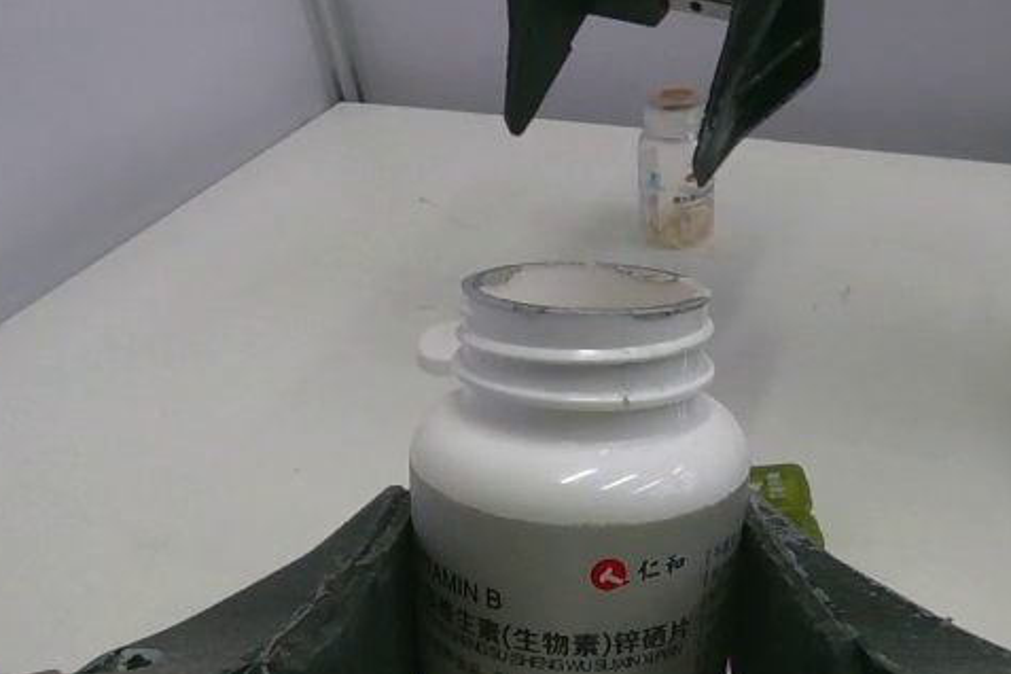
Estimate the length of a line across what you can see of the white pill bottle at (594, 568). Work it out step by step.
Physical size ≈ 4.4 cm
Opposite edges: (418, 568), (730, 568)
Size in pixels = 730 − 418 = 312 px
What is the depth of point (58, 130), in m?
0.605
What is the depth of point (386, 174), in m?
0.688
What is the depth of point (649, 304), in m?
0.105
